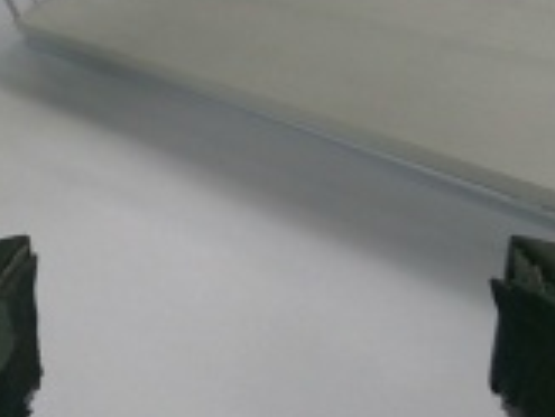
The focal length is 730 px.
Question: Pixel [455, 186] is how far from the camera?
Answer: Approximately 30.1 centimetres

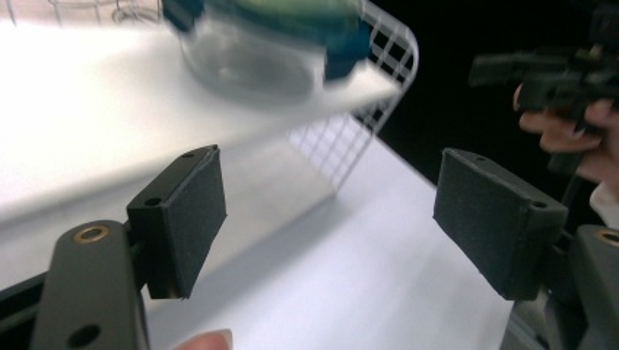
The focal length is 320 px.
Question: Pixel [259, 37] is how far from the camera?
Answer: Approximately 19.0 centimetres

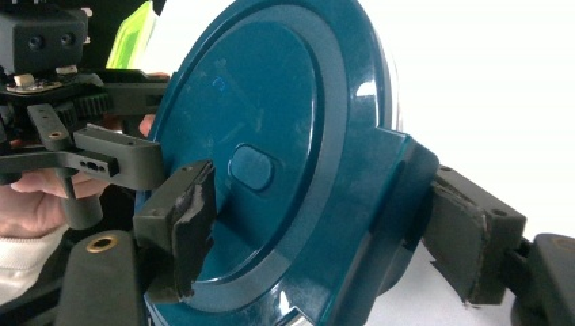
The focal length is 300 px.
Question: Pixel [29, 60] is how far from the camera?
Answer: Approximately 16.8 centimetres

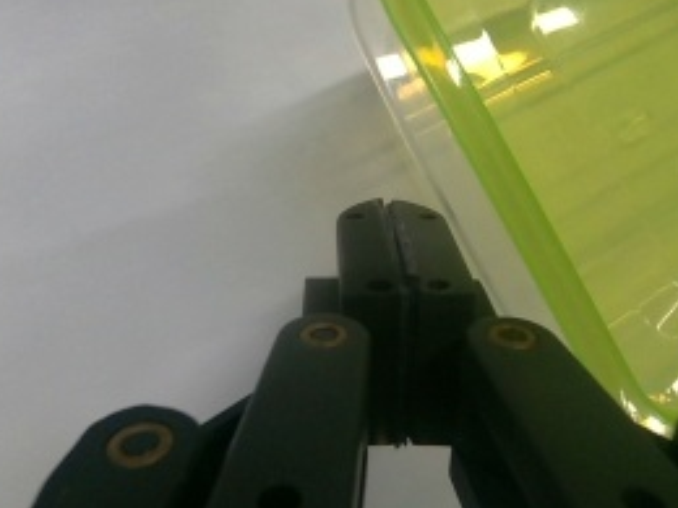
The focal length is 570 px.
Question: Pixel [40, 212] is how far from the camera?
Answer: Approximately 13.8 centimetres

